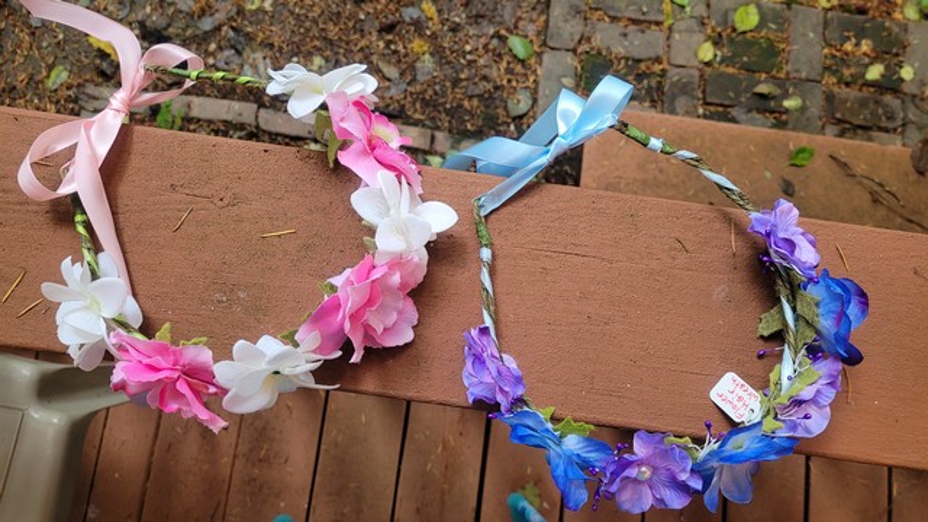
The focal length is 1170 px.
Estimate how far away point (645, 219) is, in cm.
73.1
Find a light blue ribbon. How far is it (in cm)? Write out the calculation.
Location: (544, 139)
Endpoints: (444, 167), (631, 86)
Apparent size = sqrt((631 - 444)^2 + (167 - 86)^2) = 204 px
True size ≈ 12.7 cm
Depth = focal length * true size / apparent size = 1170 * 12.7 / 204 = 72.8 cm
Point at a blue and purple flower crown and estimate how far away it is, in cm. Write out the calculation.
Location: (667, 456)
Endpoints: (485, 142), (780, 456)
Apparent size = sqrt((780 - 485)^2 + (456 - 142)^2) = 431 px
True size ≈ 25.2 cm
Depth = focal length * true size / apparent size = 1170 * 25.2 / 431 = 68.4 cm
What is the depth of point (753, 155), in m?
0.969
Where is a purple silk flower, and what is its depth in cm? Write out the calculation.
Location: (651, 476)
Endpoints: (603, 483), (695, 471)
Apparent size = sqrt((695 - 603)^2 + (483 - 471)^2) = 93 px
True size ≈ 5.3 cm
Depth = focal length * true size / apparent size = 1170 * 5.3 / 93 = 66.7 cm
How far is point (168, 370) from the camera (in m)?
0.663
